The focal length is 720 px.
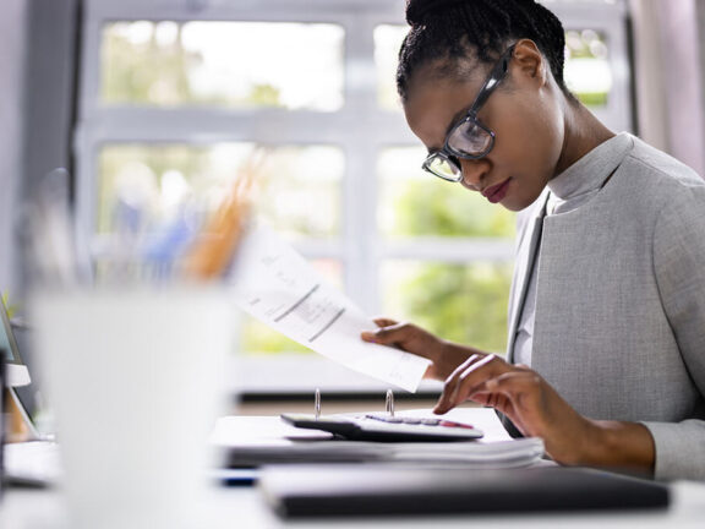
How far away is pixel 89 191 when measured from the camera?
310 cm

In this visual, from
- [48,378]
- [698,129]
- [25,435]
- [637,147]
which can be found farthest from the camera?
[698,129]

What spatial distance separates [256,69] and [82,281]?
3099 mm

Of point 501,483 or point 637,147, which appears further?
point 637,147

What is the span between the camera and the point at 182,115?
3.13 m

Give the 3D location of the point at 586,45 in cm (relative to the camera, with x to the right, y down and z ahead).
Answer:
(110, -103, 339)

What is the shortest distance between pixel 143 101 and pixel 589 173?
2544 millimetres

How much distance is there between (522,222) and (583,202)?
410mm

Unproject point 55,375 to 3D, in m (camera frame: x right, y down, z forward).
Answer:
(-0.12, 0.05, 0.29)

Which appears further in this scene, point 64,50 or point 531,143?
point 64,50

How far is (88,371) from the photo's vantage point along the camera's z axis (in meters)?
0.29

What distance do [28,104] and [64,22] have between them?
396 millimetres

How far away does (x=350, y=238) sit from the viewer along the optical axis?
3.11m

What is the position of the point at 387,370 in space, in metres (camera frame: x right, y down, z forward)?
(0.04, 0.12, 0.85)

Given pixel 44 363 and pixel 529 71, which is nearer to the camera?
pixel 44 363

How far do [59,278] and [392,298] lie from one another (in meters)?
2.84

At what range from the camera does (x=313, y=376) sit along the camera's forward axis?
3027 mm

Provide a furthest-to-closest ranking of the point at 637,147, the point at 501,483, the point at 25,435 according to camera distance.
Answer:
the point at 637,147 > the point at 25,435 > the point at 501,483

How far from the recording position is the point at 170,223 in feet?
0.99

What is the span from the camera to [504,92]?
3.45ft

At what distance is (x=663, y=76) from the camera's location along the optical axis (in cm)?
322

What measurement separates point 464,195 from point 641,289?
231 centimetres

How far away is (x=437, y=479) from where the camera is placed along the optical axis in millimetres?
373
